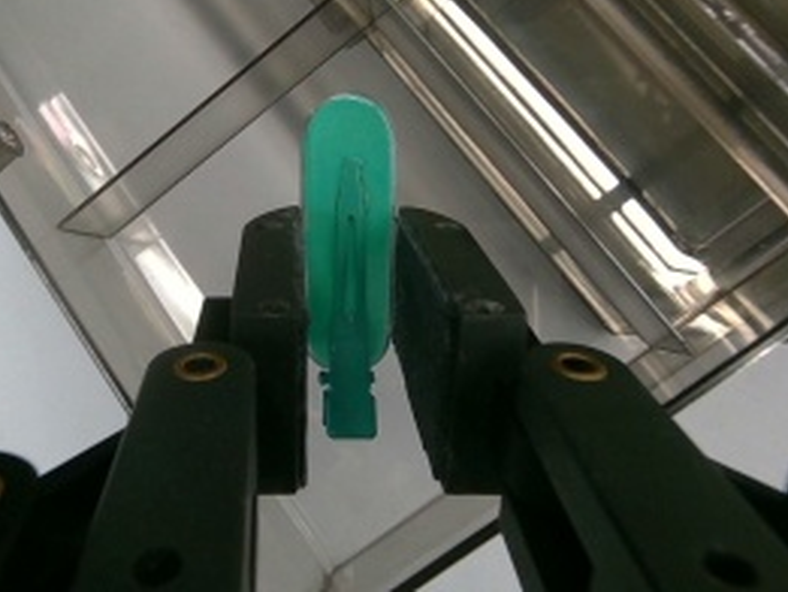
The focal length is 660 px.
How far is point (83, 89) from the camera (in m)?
0.205
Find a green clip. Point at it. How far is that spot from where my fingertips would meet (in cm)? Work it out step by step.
Where the fingertips would meet: at (349, 267), depth ≈ 11.2 cm
Green clip: at (348, 158), depth ≈ 9.6 cm
Ahead = object depth − fingertip depth = 9.6 − 11.2 = -1.6 cm
Right of the fingertips ≈ -0.1 cm
Down from the fingertips ≈ -1.7 cm
Distance = √(ahead² + right² + down²) = √((-1.6)² + (-0.1)² + (-1.7)²) = 2.3 cm
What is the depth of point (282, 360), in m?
0.076
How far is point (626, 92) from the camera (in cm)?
17.4
